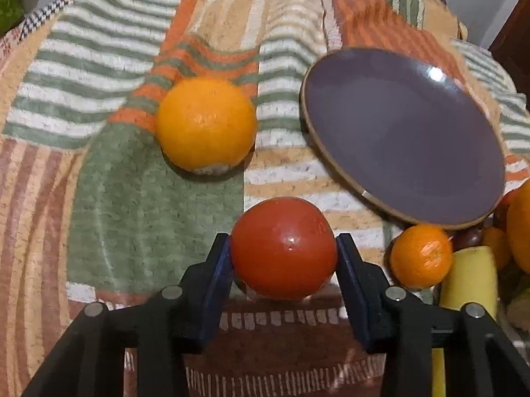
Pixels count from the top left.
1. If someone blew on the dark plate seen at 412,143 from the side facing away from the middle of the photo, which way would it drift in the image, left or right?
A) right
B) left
B)
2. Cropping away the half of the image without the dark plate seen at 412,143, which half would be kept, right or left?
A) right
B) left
A)
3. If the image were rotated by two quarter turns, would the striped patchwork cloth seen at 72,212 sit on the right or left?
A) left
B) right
B)
